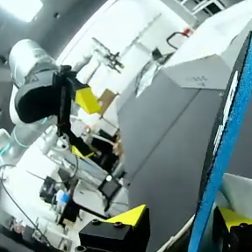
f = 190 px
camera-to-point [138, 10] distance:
4.3 m
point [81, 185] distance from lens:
2.3 m
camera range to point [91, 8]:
4.3 m
